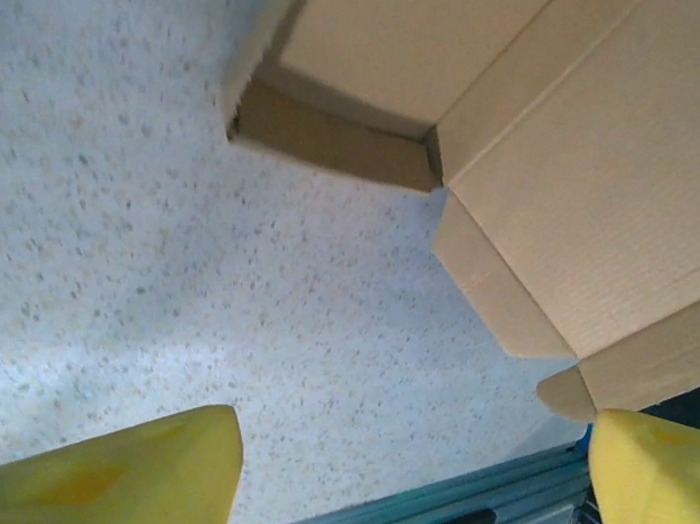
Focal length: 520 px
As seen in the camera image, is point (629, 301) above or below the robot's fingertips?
above
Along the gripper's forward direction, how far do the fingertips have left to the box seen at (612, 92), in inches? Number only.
8.5
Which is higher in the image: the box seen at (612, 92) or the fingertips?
the box seen at (612, 92)
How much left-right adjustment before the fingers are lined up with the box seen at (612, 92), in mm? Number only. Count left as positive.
-104
